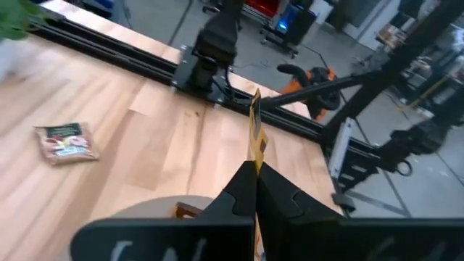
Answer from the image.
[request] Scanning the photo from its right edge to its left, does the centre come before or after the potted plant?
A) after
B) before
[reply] B)
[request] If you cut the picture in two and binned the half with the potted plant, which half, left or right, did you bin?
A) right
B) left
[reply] B)
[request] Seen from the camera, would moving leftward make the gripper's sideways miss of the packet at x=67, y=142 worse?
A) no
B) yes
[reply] A)
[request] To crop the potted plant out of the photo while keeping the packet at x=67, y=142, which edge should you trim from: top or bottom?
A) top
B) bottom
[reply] A)
